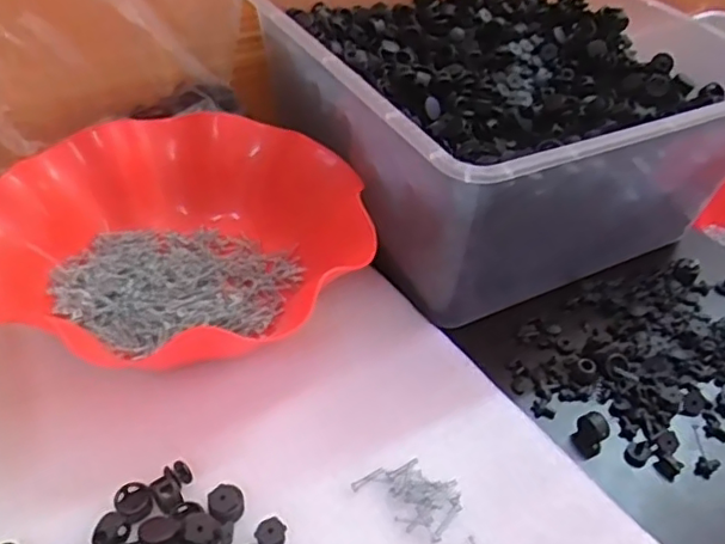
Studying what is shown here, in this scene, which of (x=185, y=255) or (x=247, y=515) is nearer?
(x=247, y=515)

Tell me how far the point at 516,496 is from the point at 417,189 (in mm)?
174

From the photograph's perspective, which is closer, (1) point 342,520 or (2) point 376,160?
(1) point 342,520

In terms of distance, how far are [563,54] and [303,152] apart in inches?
9.43

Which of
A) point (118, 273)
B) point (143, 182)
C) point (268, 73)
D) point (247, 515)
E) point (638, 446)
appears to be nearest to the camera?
point (247, 515)

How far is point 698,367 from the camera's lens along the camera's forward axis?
1.434ft

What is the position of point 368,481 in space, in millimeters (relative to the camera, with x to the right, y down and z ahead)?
(3, 107, 350)

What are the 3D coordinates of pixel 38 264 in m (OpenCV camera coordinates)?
(-0.194, -0.004, 0.414)

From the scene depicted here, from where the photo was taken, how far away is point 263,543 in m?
0.32

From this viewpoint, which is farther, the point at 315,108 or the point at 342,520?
the point at 315,108

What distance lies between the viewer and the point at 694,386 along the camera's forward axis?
1.393ft

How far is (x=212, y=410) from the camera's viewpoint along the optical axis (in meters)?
0.37

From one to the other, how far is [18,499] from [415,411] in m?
0.21

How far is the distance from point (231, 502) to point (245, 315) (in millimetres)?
123

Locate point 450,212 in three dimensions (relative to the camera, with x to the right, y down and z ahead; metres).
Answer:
(0.048, -0.032, 0.372)

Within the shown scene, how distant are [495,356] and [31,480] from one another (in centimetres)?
27.1

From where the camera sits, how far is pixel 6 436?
365mm

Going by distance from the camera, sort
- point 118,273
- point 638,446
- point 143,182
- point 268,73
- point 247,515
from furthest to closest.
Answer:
point 268,73, point 143,182, point 118,273, point 638,446, point 247,515

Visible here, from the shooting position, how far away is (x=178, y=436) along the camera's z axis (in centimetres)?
36.3

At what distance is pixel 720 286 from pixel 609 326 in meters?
0.11

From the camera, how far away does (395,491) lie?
1.136ft

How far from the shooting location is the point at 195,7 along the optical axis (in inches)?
19.85

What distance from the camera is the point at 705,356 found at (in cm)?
44.1
